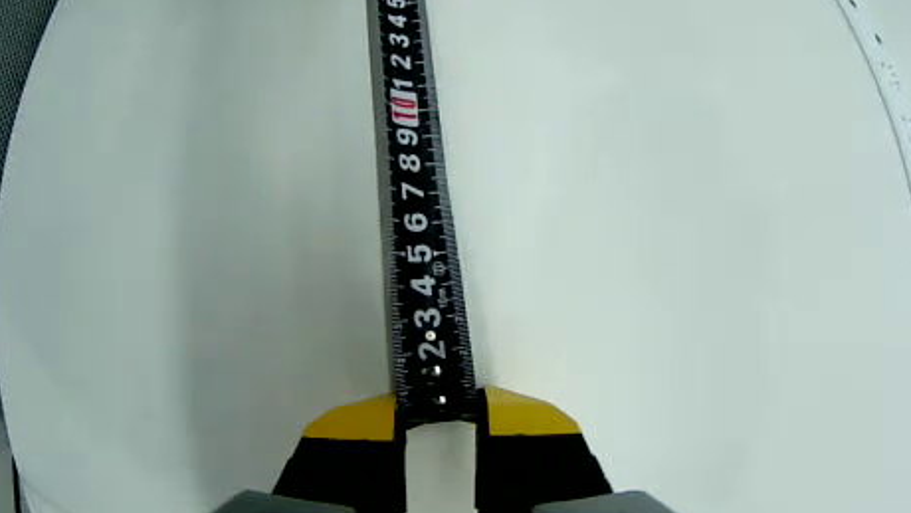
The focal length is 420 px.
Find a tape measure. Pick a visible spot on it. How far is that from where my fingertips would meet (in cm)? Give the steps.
Where the fingertips would meet: at (457, 391), depth ≈ 12.5 cm
Tape measure: at (432, 367), depth ≈ 11.5 cm
Ahead = object depth - fingertip depth = 11.5 - 12.5 = -1.0 cm
Right of the fingertips ≈ -0.8 cm
Down from the fingertips ≈ -1.3 cm
Straight-line distance = √(ahead² + right² + down²) = √((-1.0)² + (-0.8)² + (-1.3)²) = 1.8 cm
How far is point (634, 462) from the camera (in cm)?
11.6
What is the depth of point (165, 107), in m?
0.15
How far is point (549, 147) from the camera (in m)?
0.14
